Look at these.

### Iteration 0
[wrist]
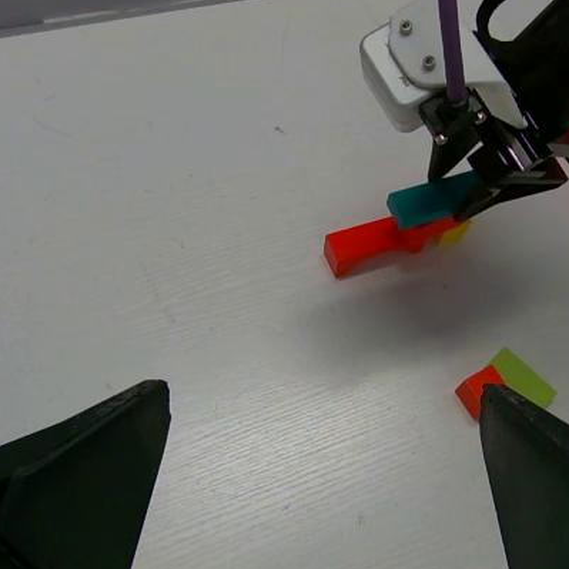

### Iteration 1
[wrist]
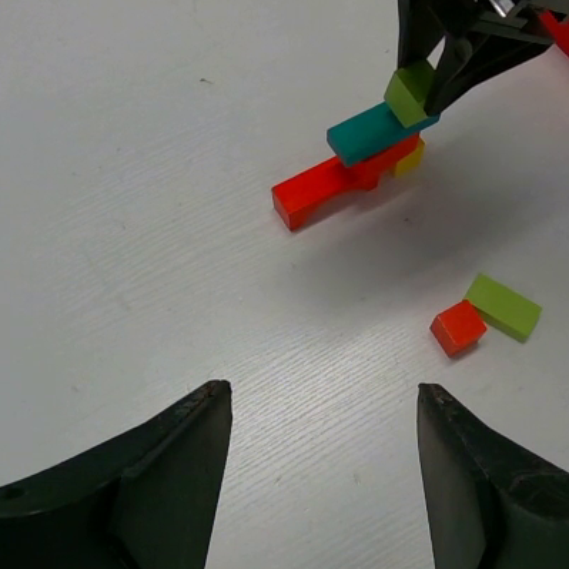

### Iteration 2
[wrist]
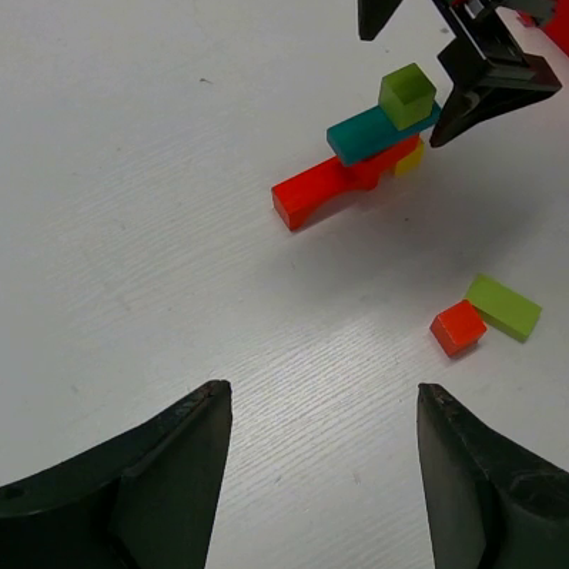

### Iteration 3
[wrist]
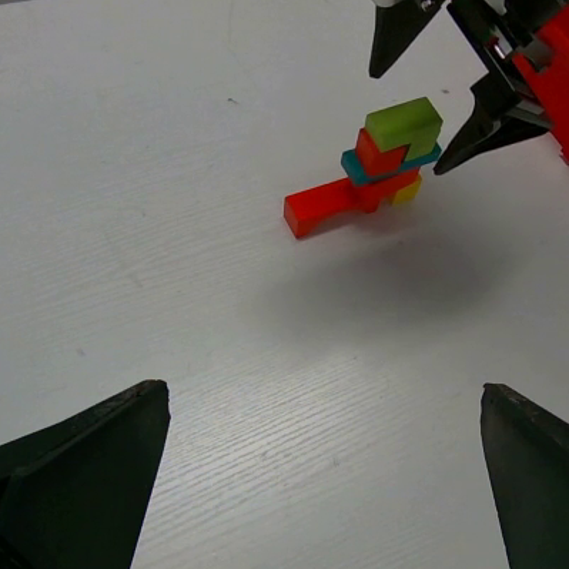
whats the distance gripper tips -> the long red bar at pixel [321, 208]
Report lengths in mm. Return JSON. {"value_mm": 307}
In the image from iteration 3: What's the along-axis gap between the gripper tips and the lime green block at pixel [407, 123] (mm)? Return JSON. {"value_mm": 273}
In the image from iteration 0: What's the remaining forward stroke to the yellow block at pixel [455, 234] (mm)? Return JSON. {"value_mm": 264}
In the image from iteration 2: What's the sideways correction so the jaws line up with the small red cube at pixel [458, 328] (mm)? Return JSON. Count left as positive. {"left_mm": -79}
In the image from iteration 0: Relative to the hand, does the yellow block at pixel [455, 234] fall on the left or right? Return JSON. {"value": "right"}
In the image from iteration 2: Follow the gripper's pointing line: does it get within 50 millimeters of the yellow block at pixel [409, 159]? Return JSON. {"value": false}
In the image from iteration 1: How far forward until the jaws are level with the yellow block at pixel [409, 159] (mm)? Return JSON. {"value_mm": 277}
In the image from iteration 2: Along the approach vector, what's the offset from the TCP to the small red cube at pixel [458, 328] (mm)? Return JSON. {"value_mm": 149}
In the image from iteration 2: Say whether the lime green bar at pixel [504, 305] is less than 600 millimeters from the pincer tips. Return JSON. {"value": true}
